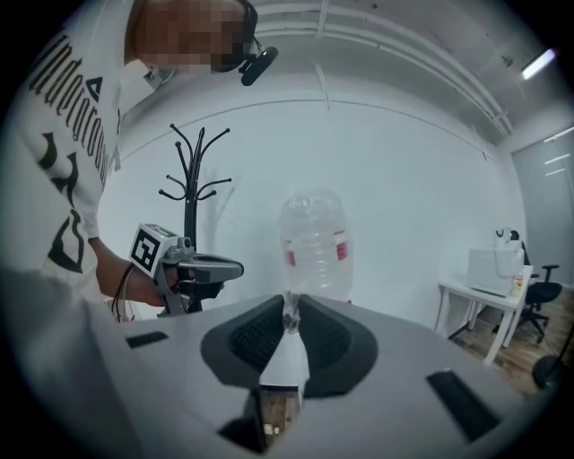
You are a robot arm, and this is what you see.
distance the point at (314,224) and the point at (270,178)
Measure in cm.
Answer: Roughly 45.3 centimeters.
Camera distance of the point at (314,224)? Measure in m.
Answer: Maybe 0.445 meters.
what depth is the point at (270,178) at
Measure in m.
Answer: 0.751 meters.
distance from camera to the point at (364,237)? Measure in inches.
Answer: I'd say 27.9 inches.
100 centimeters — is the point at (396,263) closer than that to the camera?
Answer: Yes.
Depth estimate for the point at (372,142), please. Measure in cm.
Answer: About 74.2 centimeters from the camera.
